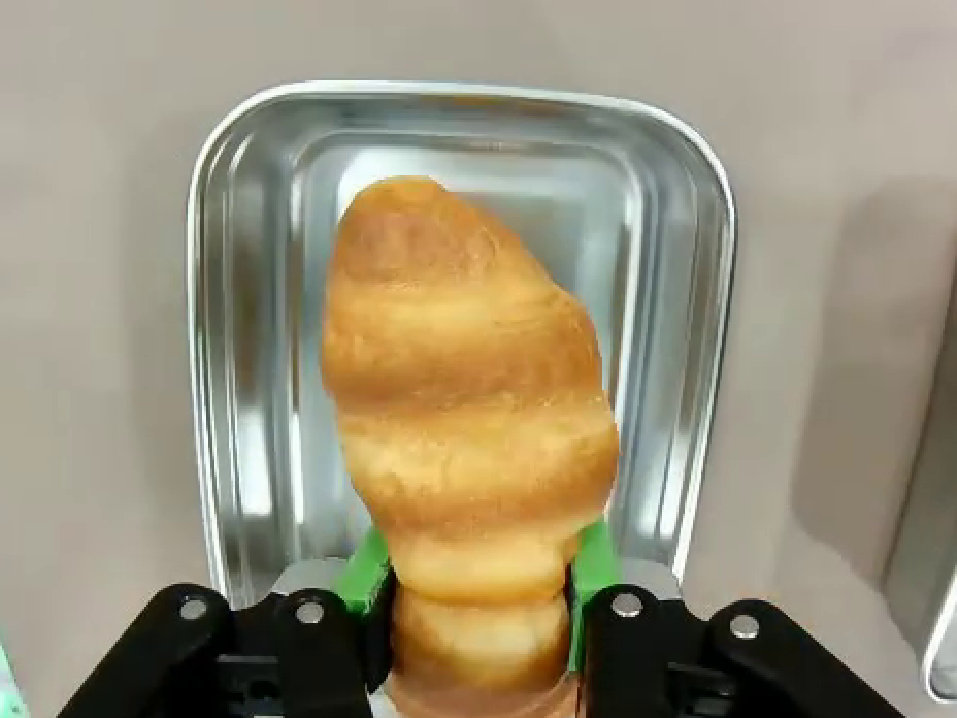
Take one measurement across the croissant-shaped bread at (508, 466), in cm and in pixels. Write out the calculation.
Actual span ≈ 4.2 cm
Opposite edges: (362, 497), (618, 443)
Span in pixels = √((618 - 362)² + (497 - 443)²) = 262 px
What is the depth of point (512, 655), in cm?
11.0
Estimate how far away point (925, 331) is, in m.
0.230
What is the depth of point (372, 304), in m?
0.110
